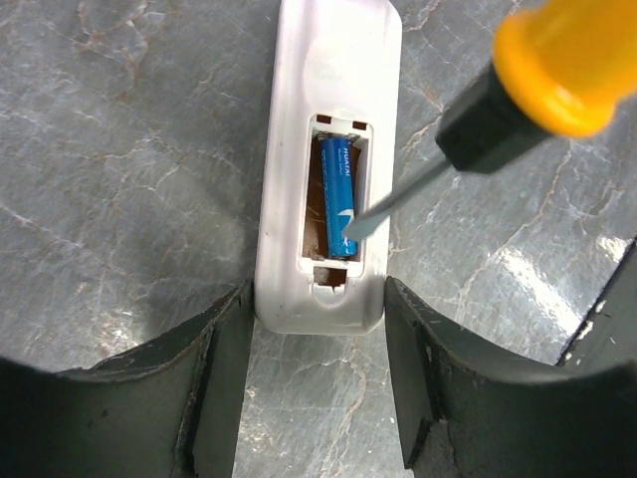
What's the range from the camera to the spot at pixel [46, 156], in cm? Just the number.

13.0

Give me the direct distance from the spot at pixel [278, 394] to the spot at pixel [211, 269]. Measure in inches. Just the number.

2.3

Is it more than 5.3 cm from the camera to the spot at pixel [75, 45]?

yes

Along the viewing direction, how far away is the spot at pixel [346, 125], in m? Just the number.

0.143

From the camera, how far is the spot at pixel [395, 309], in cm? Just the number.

12.4

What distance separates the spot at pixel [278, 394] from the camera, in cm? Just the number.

15.7

